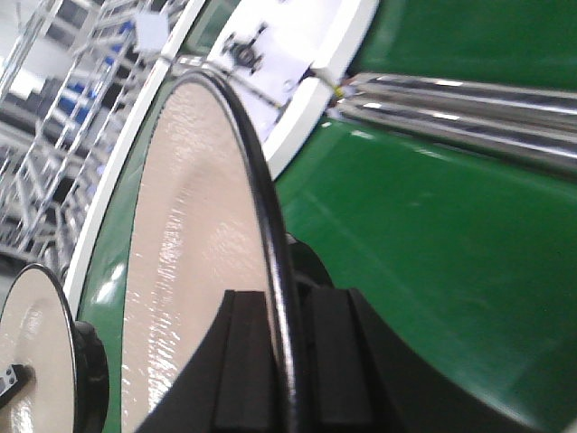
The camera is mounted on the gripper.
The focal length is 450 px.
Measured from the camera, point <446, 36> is 52 centimeters away.
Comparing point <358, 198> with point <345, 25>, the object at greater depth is point <345, 25>.
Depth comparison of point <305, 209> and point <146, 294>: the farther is point <305, 209>.
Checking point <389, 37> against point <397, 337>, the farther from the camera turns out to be point <389, 37>.
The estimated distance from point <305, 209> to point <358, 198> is 9 centimeters.
